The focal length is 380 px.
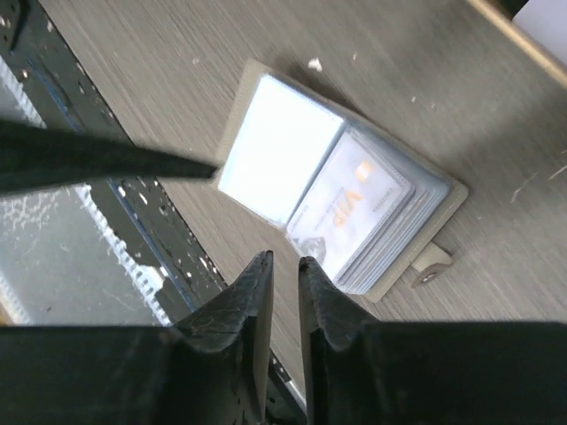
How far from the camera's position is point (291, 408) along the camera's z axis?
1.145 feet

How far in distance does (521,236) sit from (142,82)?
0.316 m

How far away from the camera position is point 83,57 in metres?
0.375

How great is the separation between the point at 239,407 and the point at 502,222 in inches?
7.86

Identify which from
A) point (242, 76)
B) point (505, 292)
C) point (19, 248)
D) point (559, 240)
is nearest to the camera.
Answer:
point (559, 240)

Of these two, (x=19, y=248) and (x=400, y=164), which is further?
(x=19, y=248)

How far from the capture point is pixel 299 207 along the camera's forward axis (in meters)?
0.262

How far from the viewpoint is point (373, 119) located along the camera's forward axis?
23.6 cm

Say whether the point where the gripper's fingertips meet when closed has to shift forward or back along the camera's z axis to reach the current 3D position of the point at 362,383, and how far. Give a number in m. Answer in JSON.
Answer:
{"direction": "back", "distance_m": 0.108}

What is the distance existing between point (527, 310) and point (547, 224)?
53 millimetres

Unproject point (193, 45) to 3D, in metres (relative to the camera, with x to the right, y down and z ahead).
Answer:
(-0.069, -0.128, 0.297)

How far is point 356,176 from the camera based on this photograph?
0.232 meters

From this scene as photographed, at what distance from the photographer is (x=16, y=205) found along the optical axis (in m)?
0.546

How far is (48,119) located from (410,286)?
0.422m

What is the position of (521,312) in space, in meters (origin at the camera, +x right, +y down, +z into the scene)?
(0.140, 0.059, 0.219)

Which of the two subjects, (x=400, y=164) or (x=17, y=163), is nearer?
(x=17, y=163)

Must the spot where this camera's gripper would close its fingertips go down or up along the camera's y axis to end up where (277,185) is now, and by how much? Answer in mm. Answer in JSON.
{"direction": "up", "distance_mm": 39}

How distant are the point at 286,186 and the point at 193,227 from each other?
0.130m

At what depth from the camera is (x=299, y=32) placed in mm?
246

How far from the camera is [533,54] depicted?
0.163 meters

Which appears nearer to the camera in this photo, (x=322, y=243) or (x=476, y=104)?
(x=476, y=104)

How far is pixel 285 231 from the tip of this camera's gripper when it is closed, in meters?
0.130

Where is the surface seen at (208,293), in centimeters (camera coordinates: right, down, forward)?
(-7.3, 7.9, 37.4)

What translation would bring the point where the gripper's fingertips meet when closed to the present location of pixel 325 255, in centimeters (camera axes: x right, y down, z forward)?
(2.8, 0.9, 10.7)

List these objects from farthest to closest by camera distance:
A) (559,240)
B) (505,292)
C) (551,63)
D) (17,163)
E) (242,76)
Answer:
(242,76)
(505,292)
(559,240)
(551,63)
(17,163)

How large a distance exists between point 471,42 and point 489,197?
0.275 ft

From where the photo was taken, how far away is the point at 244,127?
25.7 cm
